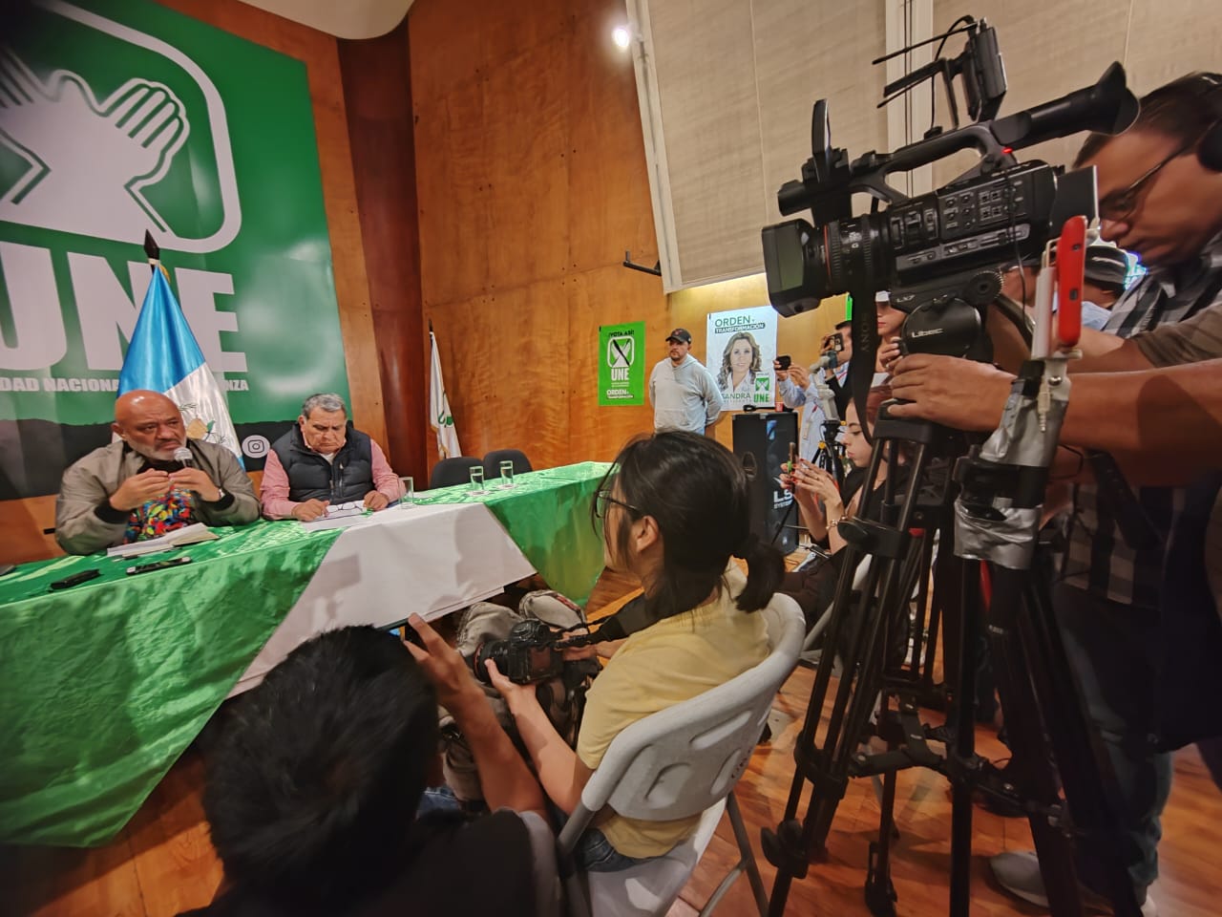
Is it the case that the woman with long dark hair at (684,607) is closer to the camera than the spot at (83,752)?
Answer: Yes.
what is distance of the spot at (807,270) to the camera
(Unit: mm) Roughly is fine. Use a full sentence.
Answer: Along the camera's viewing axis, the spot at (807,270) is 1022 millimetres out.
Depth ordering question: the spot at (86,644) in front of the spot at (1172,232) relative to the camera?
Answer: No.
